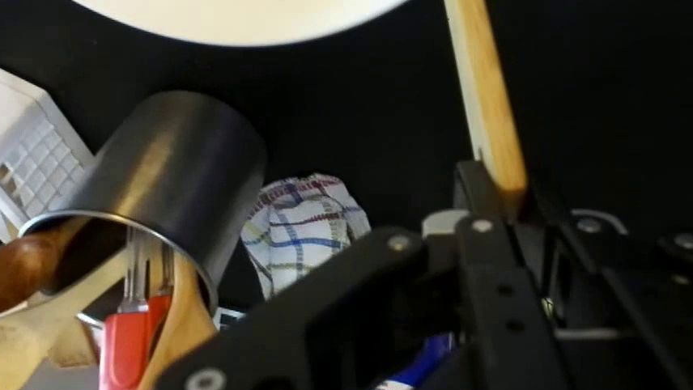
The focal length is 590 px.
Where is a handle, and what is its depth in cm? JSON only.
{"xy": [486, 103], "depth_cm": 16.7}
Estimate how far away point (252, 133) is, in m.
0.511
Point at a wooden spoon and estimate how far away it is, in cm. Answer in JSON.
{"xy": [11, 273], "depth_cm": 38.9}
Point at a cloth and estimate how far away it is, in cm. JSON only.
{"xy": [307, 220], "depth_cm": 56.8}
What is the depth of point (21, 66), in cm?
51.0
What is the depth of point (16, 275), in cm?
39.0
